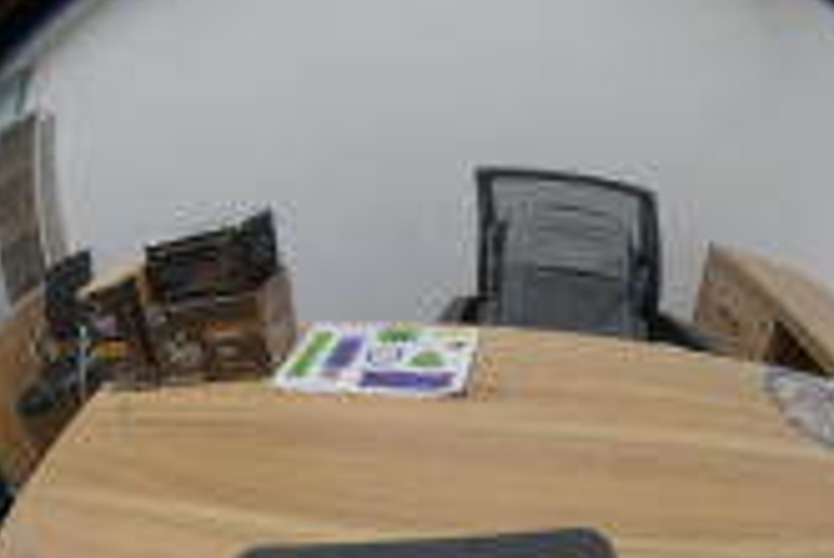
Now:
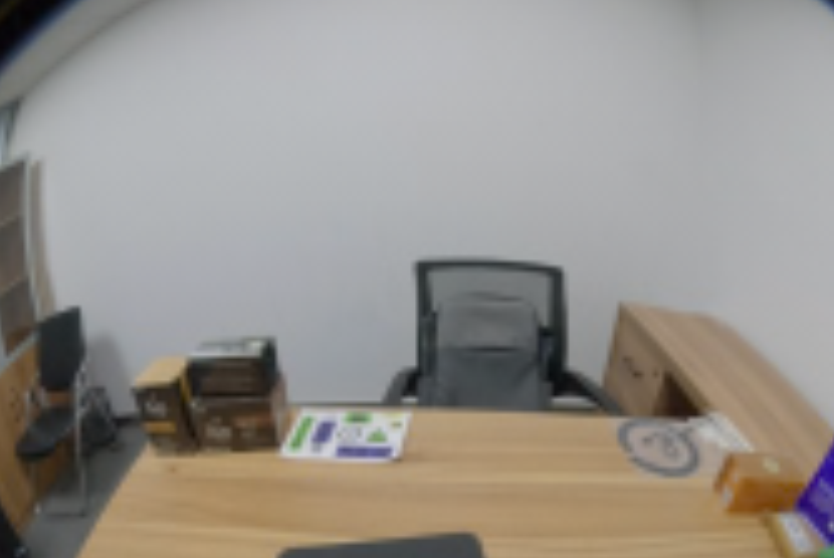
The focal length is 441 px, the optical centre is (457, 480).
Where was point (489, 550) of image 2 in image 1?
out of view
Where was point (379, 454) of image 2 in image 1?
[429, 385]
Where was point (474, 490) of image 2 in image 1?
[591, 449]
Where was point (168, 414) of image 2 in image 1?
[119, 331]
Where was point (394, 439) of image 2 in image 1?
[454, 364]
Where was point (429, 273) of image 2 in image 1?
[493, 183]
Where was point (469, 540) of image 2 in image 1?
[596, 543]
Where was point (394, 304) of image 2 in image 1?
[445, 235]
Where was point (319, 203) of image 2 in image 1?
[358, 124]
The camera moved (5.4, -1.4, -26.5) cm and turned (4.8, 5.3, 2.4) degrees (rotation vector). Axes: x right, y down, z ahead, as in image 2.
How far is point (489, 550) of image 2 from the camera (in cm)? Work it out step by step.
In image 1: out of view, so can't triangulate
Depth ≈ 54.7 cm
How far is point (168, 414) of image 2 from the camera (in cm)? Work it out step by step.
In image 1: (119, 331)
Lens distortion: too large to triangulate
Depth ≈ 59.8 cm
